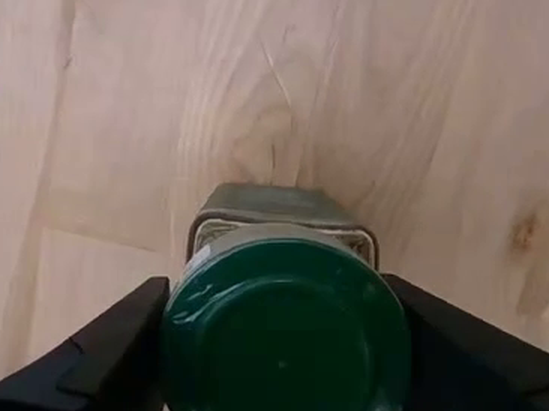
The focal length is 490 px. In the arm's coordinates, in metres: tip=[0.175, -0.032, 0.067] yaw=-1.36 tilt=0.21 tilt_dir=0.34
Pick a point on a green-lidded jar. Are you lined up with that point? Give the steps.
Green-lidded jar: pixel (287, 330)
Where the gripper would land: (267, 305)
Gap right in the image: about 0.001 m
Gap up in the image: about 0.006 m (measured in the arm's xy plane; from this camera angle, the point appears below the landing spot)
Image right, in the arm's axes = (cos(yaw), sin(yaw)) = (cos(-1.36), sin(-1.36)) = (0.209, -0.978)
Image up, in the arm's axes = (-sin(yaw), cos(yaw)) = (0.978, 0.209)
Move = gap right * image right + gap up * image up = 0.001 * (0.209, -0.978) + 0.006 * (0.978, 0.209) = (0.006, 0.000) m
Goal = tip + move = (0.175, -0.032) + (0.006, 0.000) = (0.181, -0.032) m
Length of the move = sqrt(0.006^2 + 0.000^2) = 0.006 m
Lined up (within 0.02 m)? 0.006 < 0.02, so yes
